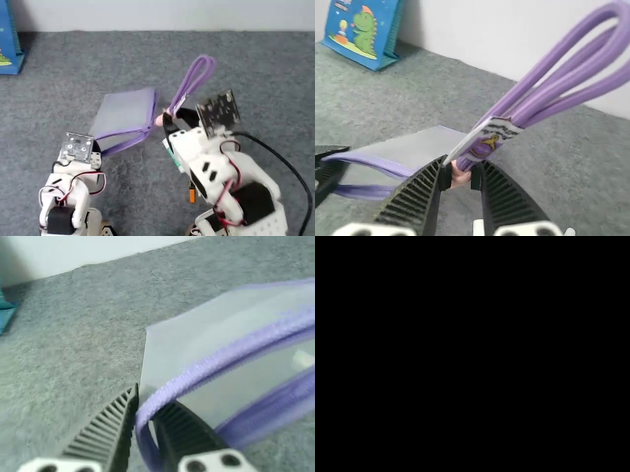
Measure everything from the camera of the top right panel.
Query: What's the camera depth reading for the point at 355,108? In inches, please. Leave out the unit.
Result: 17.5
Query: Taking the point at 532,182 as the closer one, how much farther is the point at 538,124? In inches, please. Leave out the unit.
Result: 3.4
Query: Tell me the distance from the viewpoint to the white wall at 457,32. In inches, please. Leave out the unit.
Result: 20.8
